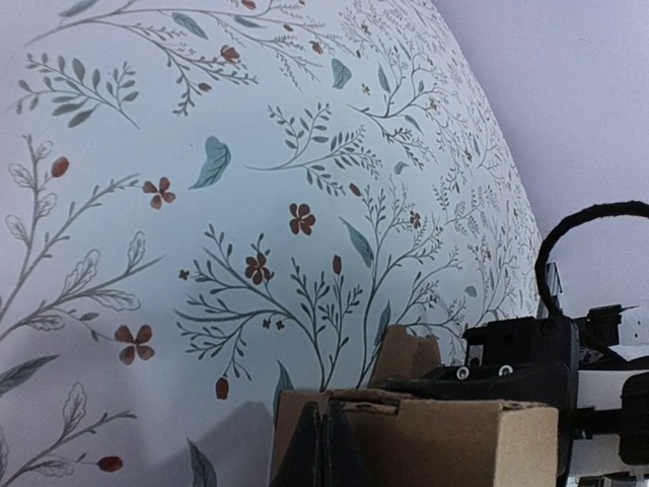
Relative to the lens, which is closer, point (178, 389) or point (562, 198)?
point (178, 389)

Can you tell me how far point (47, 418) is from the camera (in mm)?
72

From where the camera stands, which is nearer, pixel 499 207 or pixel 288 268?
pixel 288 268

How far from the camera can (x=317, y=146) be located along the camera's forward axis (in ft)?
0.605

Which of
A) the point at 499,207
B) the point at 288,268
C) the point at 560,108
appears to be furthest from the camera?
the point at 560,108

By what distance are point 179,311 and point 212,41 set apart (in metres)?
0.132

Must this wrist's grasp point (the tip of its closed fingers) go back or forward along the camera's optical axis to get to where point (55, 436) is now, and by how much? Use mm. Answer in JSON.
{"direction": "back", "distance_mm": 21}

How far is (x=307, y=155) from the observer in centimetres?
17.7

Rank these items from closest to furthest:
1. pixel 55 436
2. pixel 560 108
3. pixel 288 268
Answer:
1. pixel 55 436
2. pixel 288 268
3. pixel 560 108

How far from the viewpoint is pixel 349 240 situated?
0.183 metres

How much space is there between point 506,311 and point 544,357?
0.234m

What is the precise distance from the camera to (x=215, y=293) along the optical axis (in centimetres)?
12.4

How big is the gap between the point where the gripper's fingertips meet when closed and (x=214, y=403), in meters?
0.044

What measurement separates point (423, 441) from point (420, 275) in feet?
0.518

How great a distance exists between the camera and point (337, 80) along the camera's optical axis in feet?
0.709

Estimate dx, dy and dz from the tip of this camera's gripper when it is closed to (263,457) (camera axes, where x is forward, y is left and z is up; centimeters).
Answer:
(2.4, 2.3, -3.4)

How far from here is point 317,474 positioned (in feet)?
0.204

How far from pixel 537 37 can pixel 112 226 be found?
70.5 centimetres

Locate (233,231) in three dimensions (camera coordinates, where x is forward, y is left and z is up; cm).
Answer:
(13.6, 3.5, 0.3)

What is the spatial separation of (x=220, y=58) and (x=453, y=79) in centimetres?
37.9

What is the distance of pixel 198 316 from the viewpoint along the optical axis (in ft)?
0.385

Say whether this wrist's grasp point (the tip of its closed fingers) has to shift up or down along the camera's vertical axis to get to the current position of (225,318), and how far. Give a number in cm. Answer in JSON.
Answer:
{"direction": "up", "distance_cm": 2.3}

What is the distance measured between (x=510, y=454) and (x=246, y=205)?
129mm

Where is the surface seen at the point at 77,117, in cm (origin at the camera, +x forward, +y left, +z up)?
(10.0, 8.9, 4.4)

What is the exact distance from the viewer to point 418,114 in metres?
0.292

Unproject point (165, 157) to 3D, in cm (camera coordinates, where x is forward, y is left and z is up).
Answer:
(12.2, 6.0, 3.1)

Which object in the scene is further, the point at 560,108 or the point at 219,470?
the point at 560,108
